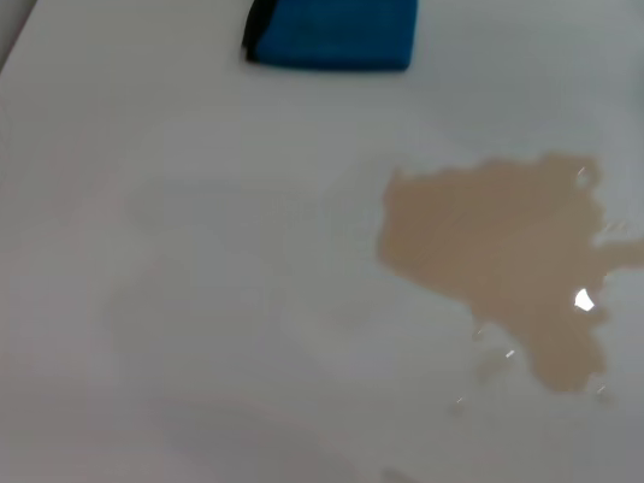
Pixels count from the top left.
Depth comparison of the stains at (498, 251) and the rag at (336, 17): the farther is the rag.
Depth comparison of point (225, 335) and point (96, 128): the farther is point (96, 128).
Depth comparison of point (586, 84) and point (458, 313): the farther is point (586, 84).
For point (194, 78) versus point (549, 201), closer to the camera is point (549, 201).
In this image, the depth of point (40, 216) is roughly 44 cm.
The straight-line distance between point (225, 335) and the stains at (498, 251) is 16 cm.
